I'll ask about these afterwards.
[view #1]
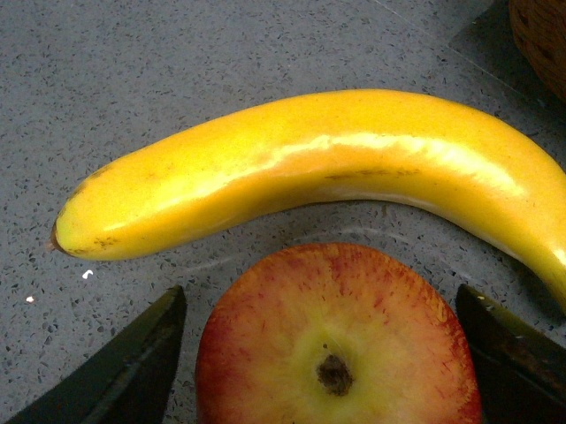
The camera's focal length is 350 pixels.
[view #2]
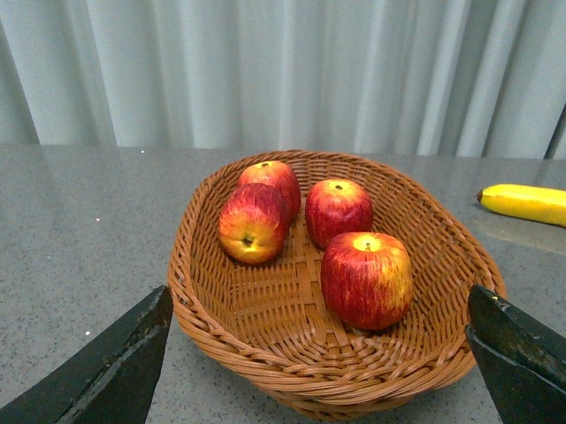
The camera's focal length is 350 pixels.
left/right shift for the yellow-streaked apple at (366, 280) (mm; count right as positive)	+47
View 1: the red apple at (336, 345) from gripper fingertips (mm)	34
